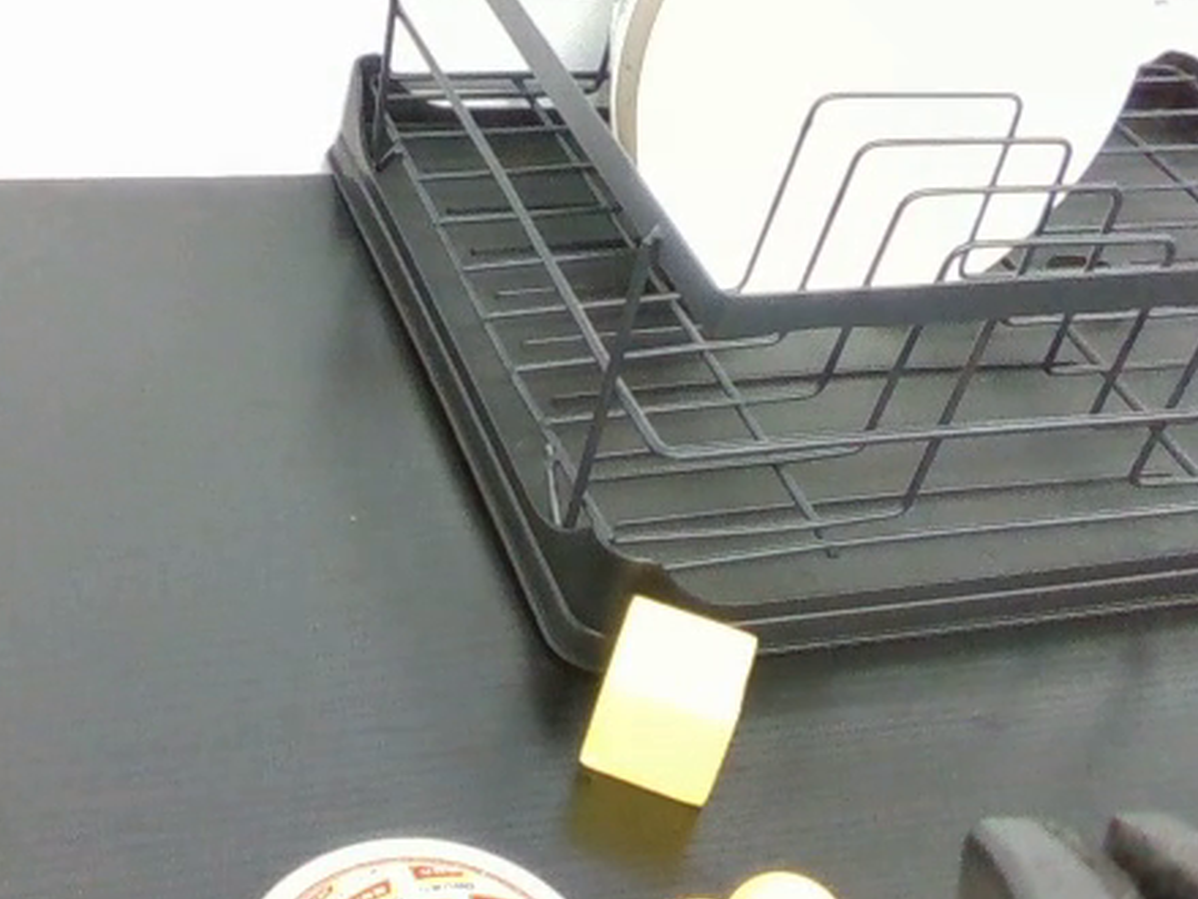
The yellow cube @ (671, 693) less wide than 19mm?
no

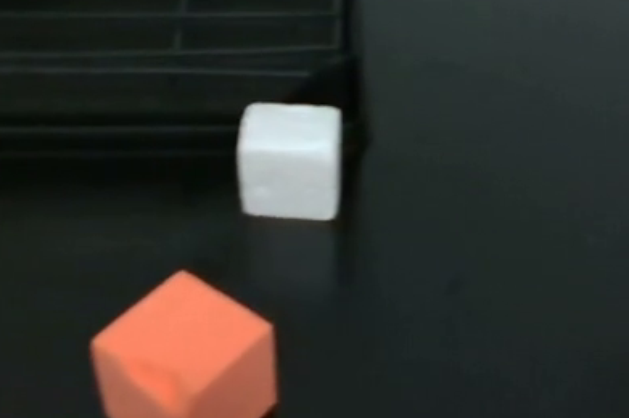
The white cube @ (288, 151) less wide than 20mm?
no

